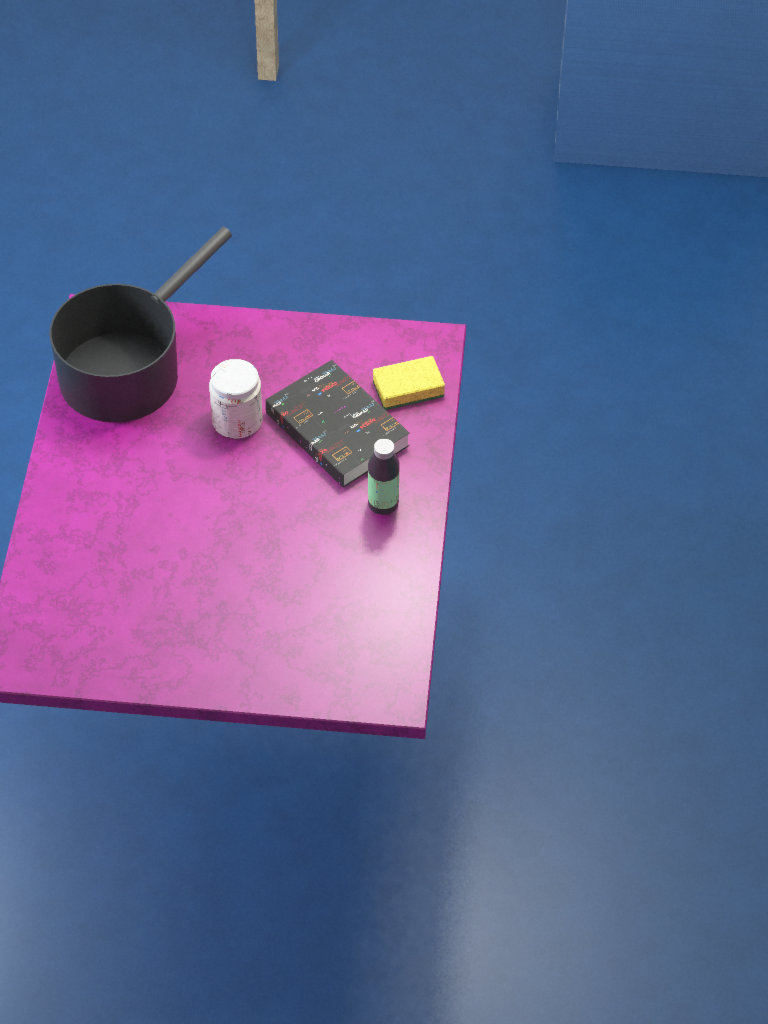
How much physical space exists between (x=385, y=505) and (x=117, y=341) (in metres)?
0.567

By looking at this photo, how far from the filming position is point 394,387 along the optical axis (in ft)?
12.443

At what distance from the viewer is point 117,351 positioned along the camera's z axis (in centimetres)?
387.1

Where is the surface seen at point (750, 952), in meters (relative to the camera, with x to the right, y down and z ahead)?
(0.622, 0.747, 3.997)

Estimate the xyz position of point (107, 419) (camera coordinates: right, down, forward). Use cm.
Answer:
(-44.3, -14.8, 377.7)

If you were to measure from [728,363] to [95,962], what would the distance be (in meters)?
1.804

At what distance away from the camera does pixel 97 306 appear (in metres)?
3.839

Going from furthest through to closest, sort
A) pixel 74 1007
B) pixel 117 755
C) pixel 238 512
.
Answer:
1. pixel 117 755
2. pixel 74 1007
3. pixel 238 512

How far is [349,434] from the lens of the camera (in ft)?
12.236

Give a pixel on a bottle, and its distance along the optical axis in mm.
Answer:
(383, 478), 3601 mm

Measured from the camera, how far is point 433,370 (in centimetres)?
381.6

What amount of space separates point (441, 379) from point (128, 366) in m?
0.513

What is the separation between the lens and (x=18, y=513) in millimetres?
3667

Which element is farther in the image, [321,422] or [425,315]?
[425,315]

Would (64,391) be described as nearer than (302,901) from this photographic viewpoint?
Yes

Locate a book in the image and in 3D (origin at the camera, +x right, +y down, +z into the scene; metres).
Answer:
[335,421], at (-0.077, -0.144, 3.746)

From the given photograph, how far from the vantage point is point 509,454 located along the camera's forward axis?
15.297ft

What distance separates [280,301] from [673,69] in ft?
3.133

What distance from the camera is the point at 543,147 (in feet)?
17.064
